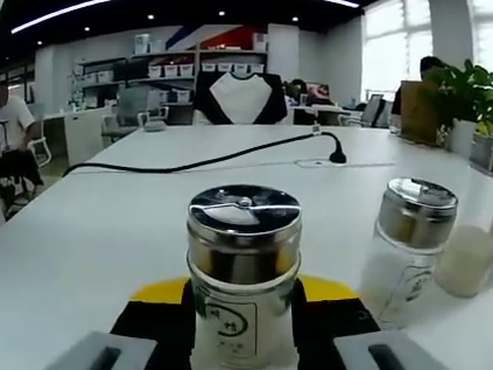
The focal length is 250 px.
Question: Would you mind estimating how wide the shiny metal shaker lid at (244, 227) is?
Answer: Maybe 3.7 centimetres.

